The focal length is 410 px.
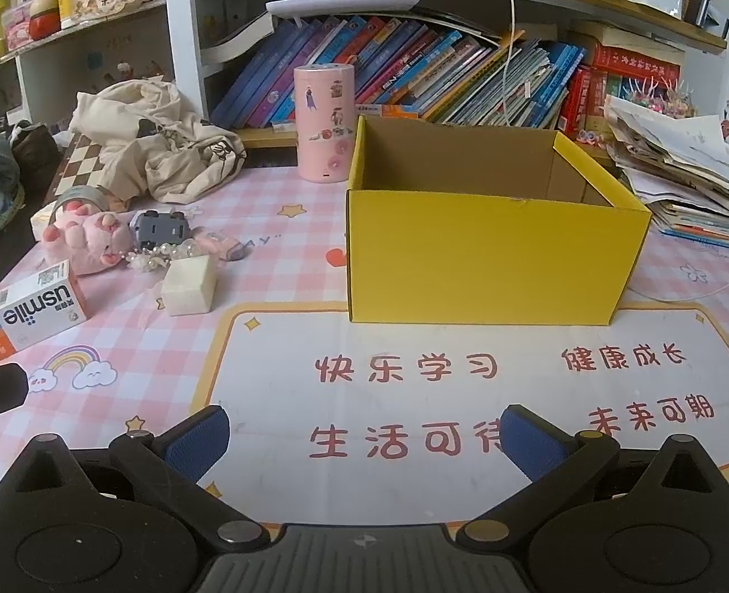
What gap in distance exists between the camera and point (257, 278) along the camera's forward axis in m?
0.397

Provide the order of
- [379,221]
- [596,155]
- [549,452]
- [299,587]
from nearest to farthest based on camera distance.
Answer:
1. [299,587]
2. [549,452]
3. [379,221]
4. [596,155]

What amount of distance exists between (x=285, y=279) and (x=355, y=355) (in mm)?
120

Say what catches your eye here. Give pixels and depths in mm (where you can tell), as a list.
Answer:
- grey toy car (159, 227): 398 mm
- open yellow cardboard box (489, 255): 301 mm
- pink sticker-covered cylinder (324, 122): 519 mm
- pink plush toy (89, 238): 375 mm
- white cable (715, 288)
- white foam block (190, 283): 344 mm

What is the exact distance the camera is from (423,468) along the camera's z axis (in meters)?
0.242

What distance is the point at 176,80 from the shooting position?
0.538 m

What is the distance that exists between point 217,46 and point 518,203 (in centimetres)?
54.0

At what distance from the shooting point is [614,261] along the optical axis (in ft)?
0.989

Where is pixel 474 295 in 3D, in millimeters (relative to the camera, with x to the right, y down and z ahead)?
(87, -1, 326)

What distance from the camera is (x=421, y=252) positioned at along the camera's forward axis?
0.993 feet

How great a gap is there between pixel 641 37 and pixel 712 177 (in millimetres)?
331

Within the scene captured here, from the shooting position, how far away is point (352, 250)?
30.3cm

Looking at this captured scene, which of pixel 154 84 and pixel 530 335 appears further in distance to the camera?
pixel 154 84

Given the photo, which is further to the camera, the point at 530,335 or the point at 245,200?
the point at 245,200

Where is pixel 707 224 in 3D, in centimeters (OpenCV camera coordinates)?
(50.7, -11.1, 46.3)

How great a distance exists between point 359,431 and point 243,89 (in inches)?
24.04

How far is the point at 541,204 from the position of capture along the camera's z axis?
27.4cm

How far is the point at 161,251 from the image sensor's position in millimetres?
375
